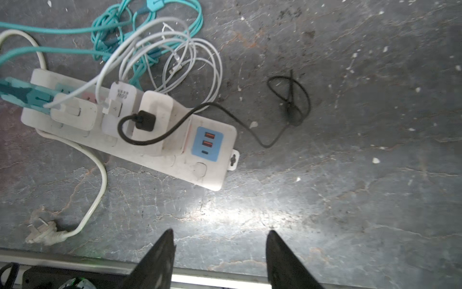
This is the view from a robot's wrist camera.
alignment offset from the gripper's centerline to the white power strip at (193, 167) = left by 33 mm, down by 26 mm
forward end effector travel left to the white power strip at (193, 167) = 106 mm
